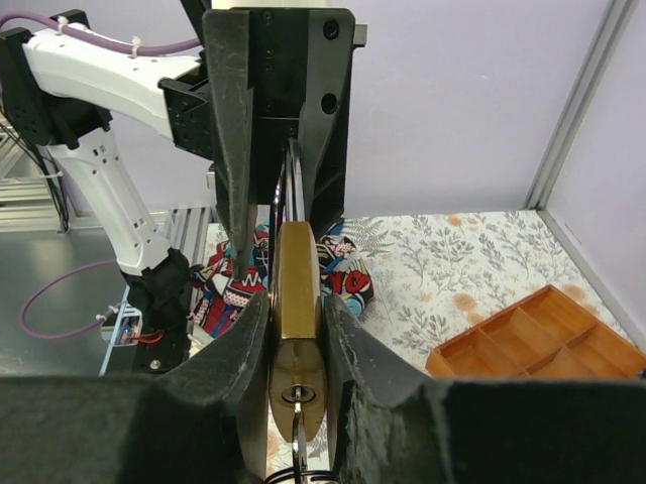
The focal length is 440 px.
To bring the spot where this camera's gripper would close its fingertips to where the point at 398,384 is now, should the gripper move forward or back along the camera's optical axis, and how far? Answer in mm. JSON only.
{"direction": "back", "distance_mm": 75}

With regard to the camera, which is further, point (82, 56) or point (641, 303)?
point (641, 303)

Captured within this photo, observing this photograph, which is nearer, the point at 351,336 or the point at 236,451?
the point at 236,451

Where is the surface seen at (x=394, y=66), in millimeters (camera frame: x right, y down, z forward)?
(124, -310, 777)

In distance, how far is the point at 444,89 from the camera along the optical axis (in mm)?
815

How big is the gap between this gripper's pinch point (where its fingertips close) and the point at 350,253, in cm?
53.8

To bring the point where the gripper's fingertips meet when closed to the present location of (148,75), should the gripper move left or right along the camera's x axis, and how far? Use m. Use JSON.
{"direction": "left", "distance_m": 0.135}

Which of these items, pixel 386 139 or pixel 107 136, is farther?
pixel 386 139

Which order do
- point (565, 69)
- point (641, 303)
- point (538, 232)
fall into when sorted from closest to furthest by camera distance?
point (641, 303), point (565, 69), point (538, 232)

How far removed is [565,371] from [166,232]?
0.740 metres

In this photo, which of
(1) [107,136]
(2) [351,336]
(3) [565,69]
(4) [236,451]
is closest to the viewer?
(4) [236,451]

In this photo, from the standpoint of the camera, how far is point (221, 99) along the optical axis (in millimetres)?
195

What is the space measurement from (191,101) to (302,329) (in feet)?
0.897

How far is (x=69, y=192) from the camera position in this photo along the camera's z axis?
0.880 m

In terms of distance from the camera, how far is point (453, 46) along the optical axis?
76.5 cm

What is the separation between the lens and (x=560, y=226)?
922mm

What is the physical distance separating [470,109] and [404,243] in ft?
0.936

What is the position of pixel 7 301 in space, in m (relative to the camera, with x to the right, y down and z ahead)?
(-0.548, 0.104, 0.725)

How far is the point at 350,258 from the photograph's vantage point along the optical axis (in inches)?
26.92

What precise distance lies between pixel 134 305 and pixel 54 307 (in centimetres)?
20.5

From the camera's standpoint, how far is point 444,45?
2.498ft

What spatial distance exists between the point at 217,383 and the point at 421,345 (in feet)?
2.152

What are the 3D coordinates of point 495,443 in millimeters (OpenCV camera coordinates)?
(13, 15, 33)

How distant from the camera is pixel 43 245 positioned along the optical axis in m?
0.835

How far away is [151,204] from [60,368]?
0.399 metres

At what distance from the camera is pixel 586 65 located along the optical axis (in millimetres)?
801

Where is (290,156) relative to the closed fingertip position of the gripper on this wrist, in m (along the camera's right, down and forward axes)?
(-0.006, -0.057, 0.039)
